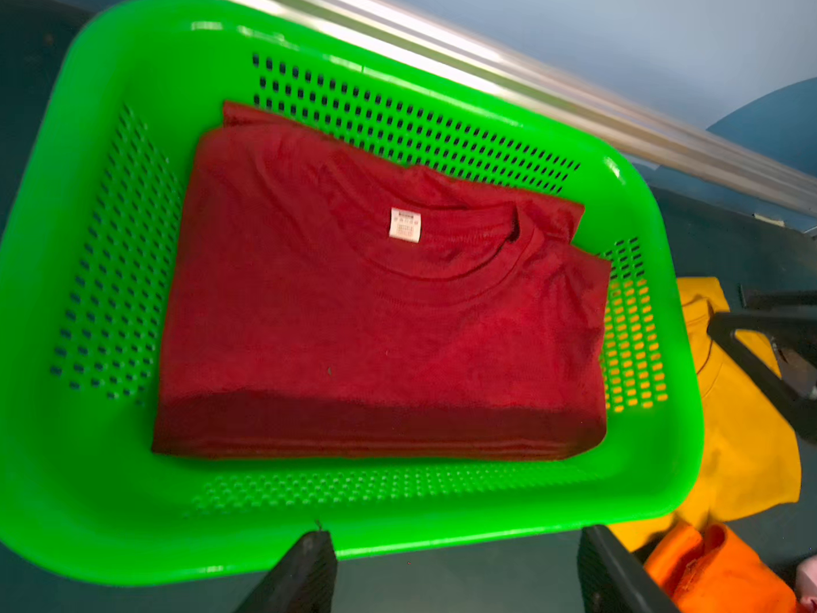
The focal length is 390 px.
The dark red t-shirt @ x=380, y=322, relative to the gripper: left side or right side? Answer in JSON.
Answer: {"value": "left"}
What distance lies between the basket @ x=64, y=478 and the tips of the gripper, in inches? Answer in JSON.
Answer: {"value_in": 6.0}
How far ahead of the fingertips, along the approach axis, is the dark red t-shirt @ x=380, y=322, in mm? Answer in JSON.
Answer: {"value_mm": 162}
